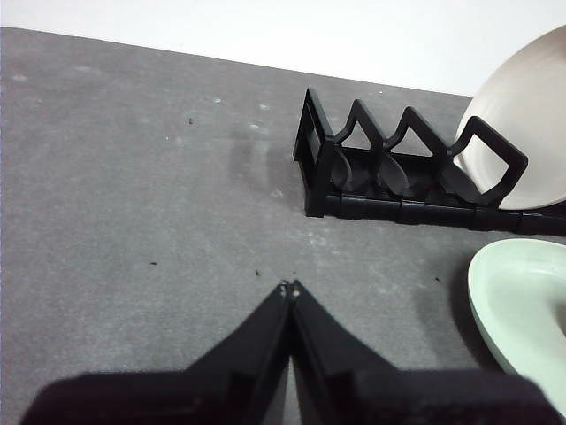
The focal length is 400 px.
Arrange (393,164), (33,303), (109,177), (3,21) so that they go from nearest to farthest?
1. (33,303)
2. (109,177)
3. (393,164)
4. (3,21)

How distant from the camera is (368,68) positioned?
0.74 m

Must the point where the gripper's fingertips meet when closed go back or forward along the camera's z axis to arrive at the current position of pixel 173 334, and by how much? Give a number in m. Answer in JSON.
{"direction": "forward", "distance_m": 0.104}

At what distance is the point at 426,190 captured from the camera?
1.252 feet

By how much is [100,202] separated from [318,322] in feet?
0.90

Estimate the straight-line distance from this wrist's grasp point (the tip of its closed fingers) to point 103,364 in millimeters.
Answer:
139

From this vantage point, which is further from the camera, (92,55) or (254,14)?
(254,14)

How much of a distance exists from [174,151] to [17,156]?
13.4 centimetres

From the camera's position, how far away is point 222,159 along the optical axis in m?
0.41

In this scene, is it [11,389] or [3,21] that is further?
[3,21]

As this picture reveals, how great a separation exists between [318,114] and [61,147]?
0.24 metres

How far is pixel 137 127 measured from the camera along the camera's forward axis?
435 mm

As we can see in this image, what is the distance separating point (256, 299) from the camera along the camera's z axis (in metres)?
0.27

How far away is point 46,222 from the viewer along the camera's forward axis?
292 millimetres

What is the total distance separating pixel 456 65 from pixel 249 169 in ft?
1.77

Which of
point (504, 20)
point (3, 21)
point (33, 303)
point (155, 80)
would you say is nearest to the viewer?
point (33, 303)

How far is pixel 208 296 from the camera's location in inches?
10.42

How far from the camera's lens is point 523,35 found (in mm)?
723

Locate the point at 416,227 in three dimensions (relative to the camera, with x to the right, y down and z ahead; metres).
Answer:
(0.119, 0.014, 0.378)

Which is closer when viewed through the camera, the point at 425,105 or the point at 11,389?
the point at 11,389

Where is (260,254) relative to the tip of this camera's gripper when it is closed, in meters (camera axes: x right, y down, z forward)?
(-0.022, 0.005, 0.174)

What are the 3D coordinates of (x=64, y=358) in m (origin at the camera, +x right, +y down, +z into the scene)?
(-0.119, 0.077, 0.213)

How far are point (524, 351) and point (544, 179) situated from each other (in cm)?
18.8

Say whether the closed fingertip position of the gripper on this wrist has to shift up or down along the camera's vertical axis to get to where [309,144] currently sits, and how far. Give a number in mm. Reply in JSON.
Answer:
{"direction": "up", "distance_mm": 93}

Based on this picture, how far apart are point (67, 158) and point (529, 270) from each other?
0.41 metres

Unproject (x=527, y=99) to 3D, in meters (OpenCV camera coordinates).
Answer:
(0.257, -0.122, 0.436)

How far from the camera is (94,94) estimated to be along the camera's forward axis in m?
0.48
